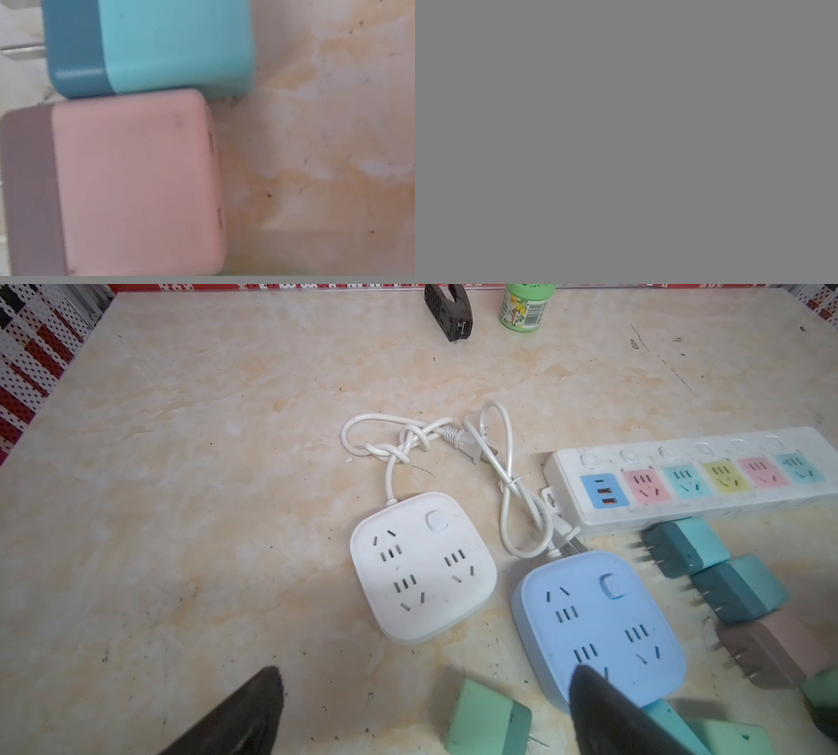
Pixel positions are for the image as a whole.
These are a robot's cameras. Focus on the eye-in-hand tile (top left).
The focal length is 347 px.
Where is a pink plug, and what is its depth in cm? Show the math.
Position in the image: (118, 195)
Endpoints: (4, 207), (220, 184)
Span in pixels = √((220 - 4)² + (207 - 184)²) = 217 px
True span ≈ 4.7 cm
Depth = focal length × true span / span in pixels = 347 × 4.7 / 217 = 7.5 cm
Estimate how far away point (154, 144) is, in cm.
7.6
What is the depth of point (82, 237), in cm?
7.5
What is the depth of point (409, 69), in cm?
9.8
